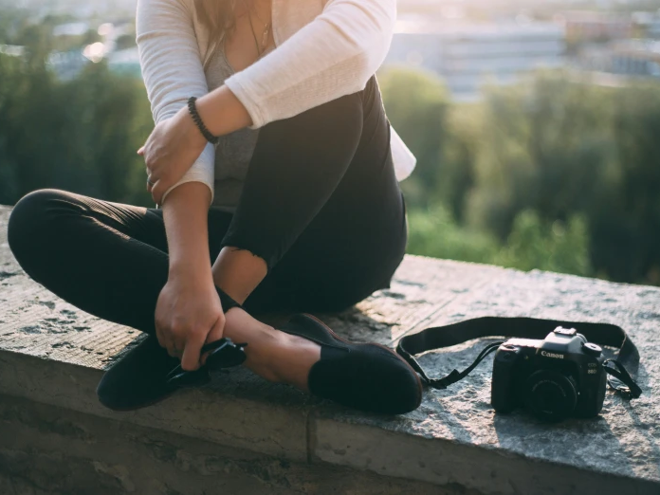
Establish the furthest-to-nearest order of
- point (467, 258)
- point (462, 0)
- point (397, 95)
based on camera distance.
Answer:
point (462, 0), point (397, 95), point (467, 258)

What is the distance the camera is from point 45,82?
609 cm

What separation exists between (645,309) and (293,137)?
96 centimetres

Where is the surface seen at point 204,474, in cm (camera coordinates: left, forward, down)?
(20, 118, 37)

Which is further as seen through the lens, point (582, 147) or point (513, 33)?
point (513, 33)

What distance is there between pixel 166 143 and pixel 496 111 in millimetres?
19805

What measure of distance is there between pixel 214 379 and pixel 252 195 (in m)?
0.32

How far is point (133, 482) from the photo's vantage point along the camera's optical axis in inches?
49.1

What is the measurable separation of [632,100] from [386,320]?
1755cm

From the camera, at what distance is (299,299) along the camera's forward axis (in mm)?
1381

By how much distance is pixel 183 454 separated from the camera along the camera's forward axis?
120 cm

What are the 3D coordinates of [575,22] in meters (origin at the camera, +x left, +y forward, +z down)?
(-9.52, 28.09, -8.74)

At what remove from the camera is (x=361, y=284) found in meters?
1.34

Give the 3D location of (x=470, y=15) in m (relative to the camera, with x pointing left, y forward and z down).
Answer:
(-7.94, 40.89, -13.06)

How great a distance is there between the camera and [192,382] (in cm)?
105

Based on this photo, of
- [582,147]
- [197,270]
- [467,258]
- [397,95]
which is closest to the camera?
[197,270]

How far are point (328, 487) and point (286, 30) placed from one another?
738mm

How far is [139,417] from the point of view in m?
1.20

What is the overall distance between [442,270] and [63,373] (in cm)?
102

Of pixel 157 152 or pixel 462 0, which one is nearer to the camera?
pixel 157 152

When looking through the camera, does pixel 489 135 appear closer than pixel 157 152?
No

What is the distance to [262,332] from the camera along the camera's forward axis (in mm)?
1041

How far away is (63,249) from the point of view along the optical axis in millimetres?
1087
